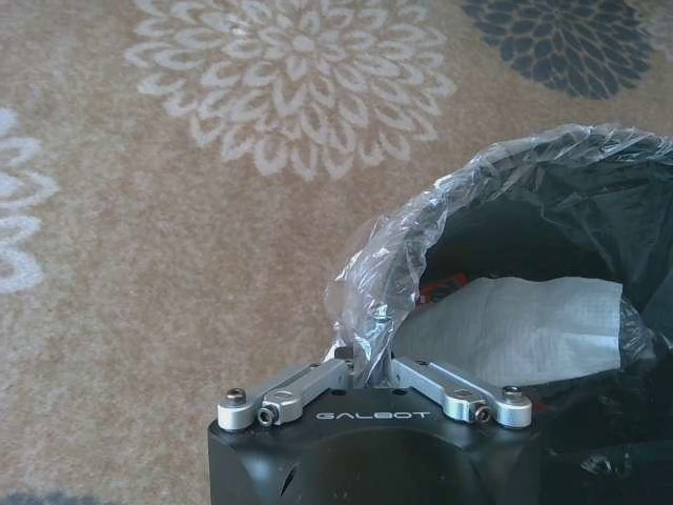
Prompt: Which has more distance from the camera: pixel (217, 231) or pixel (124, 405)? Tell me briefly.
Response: Comparing how far pixel (124, 405) and pixel (217, 231) are from the camera, the farther is pixel (217, 231).

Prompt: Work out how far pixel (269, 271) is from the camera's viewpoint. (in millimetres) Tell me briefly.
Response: Pixel (269, 271) appears at a camera distance of 456 millimeters.

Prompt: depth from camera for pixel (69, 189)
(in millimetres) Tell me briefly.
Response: In this image, the depth of pixel (69, 189) is roughly 441 millimeters.

